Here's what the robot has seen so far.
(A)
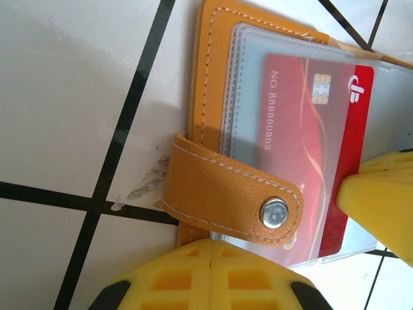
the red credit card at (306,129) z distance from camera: 99 millimeters.
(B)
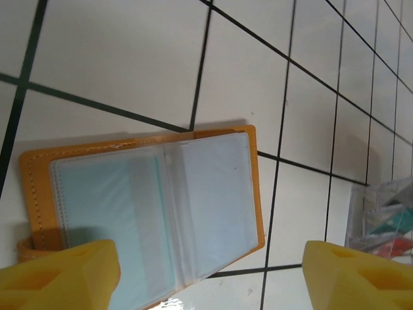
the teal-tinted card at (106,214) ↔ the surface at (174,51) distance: 114 millimeters.
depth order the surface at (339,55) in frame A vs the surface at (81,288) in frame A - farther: The surface at (339,55) in frame A.
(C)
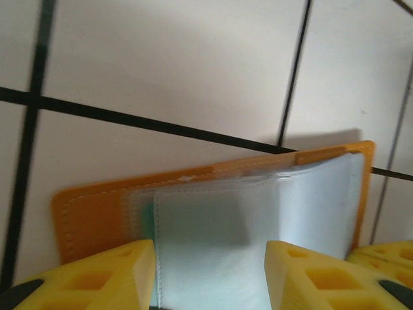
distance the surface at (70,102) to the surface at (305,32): 106 millimeters.
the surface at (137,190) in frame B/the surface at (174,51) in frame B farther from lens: The surface at (174,51) in frame B.
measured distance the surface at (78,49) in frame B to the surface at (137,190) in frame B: 84 millimeters.
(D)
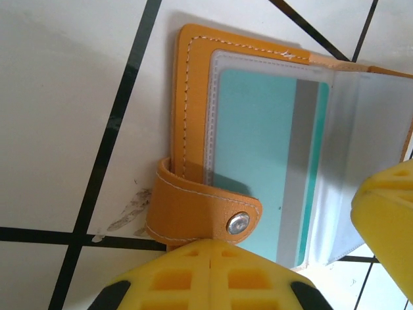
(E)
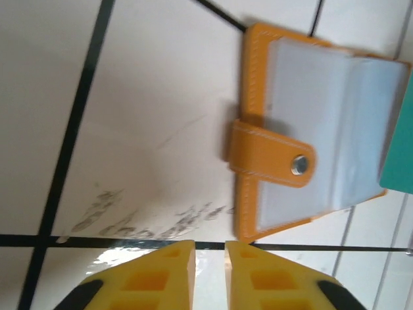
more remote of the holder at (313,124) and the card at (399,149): The card.
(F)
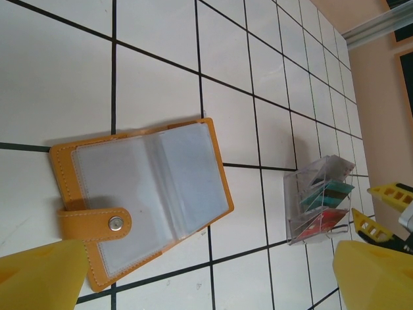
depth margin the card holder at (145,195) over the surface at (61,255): 129 millimeters.
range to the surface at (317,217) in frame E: 161 millimeters.
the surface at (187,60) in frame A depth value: 80 millimeters.
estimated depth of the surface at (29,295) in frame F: 67 millimeters.
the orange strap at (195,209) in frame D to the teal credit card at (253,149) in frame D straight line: 32 millimeters.
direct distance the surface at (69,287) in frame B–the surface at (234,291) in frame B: 170 millimeters.
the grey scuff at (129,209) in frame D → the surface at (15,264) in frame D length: 33 millimeters.
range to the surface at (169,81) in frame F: 258 millimeters.
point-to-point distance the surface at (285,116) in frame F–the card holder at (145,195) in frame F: 283 millimeters.
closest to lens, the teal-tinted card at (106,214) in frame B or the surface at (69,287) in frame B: The surface at (69,287) in frame B.
